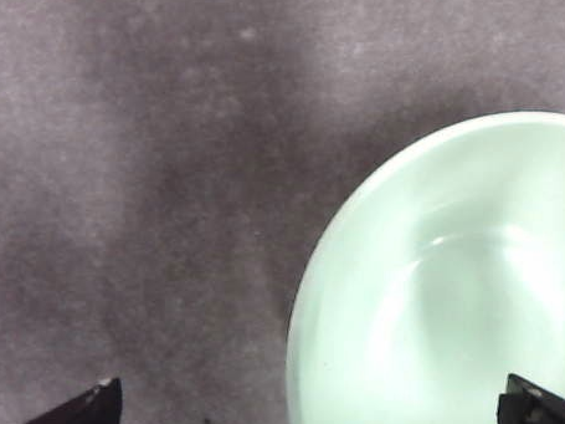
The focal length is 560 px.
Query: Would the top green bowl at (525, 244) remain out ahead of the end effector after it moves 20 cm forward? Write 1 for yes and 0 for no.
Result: 0
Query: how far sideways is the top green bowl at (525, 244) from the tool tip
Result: About 7.4 cm right, I think.
